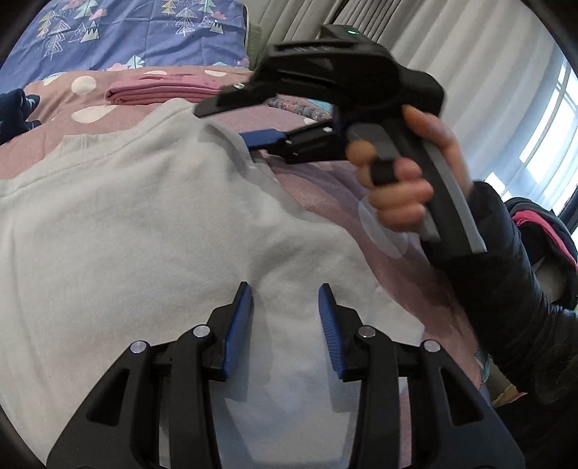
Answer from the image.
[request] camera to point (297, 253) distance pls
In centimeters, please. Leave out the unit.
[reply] 13.1
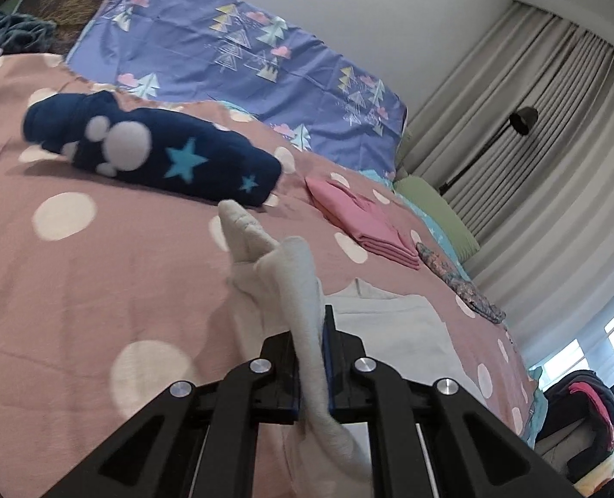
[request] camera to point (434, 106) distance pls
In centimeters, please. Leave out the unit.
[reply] 137.0
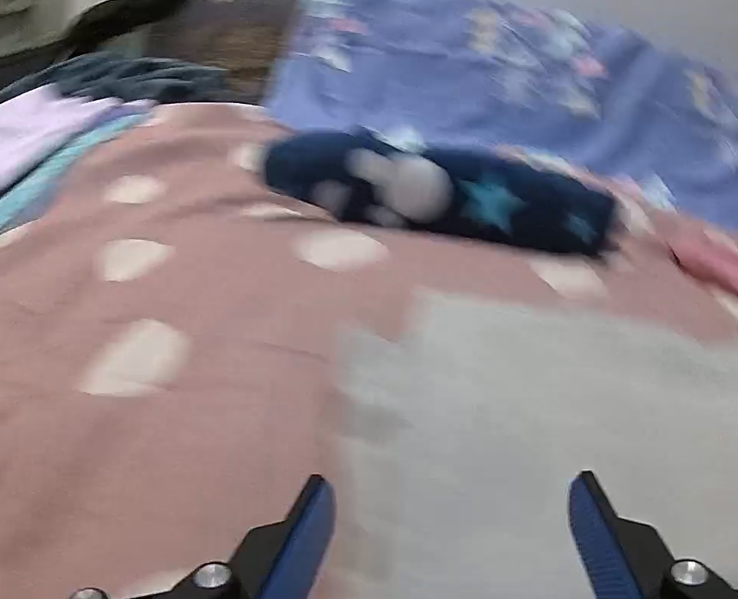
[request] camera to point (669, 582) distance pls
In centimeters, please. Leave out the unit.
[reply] 5.6
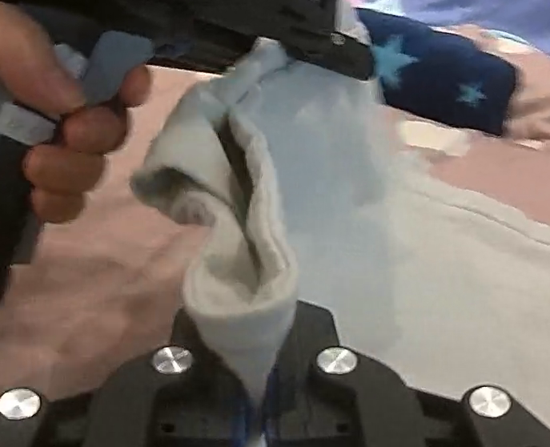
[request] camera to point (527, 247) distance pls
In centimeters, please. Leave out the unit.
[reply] 30.5
